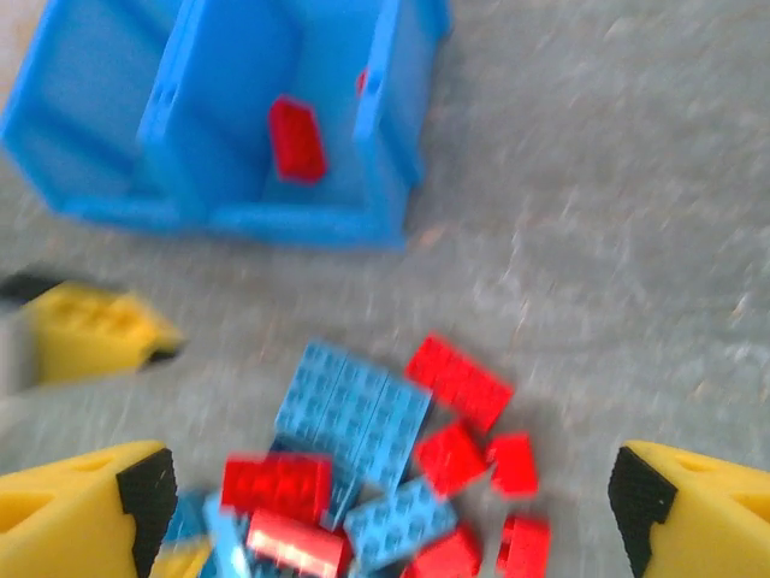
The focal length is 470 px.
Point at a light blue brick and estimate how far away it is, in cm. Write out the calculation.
Pixel: (391, 526)
Endpoints: (353, 546), (445, 501)
Size in pixels = √((445 − 353)² + (546 − 501)²) = 102 px
True size ≈ 6.3 cm
Distance from the camera = focal length × true size ÷ size in pixels = 470 × 6.3 ÷ 102 = 29.0 cm
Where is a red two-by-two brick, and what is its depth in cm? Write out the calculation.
Pixel: (286, 484)
Endpoints: (224, 478), (330, 491)
Size in pixels = √((330 − 224)² + (491 − 478)²) = 107 px
True size ≈ 6.8 cm
Distance from the camera = focal length × true size ÷ size in pixels = 470 × 6.8 ÷ 107 = 29.9 cm
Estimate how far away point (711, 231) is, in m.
0.290
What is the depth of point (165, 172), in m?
0.318
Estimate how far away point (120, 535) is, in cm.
7.7
